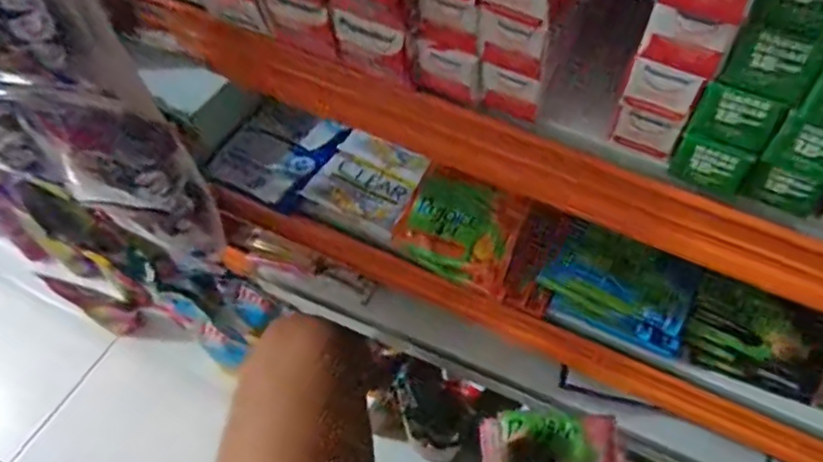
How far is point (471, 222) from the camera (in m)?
0.43
